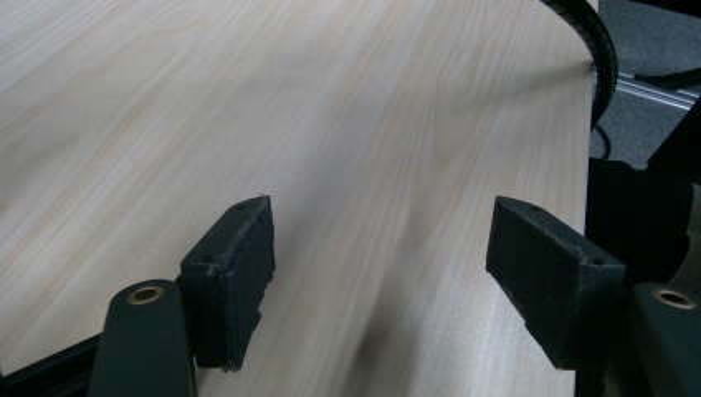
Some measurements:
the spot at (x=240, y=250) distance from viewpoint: 0.08 m
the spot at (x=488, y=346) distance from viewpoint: 0.14 m
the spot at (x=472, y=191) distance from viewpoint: 0.17 m
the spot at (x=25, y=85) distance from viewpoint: 0.19 m
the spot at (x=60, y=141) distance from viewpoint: 0.17 m
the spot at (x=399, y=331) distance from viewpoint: 0.14 m
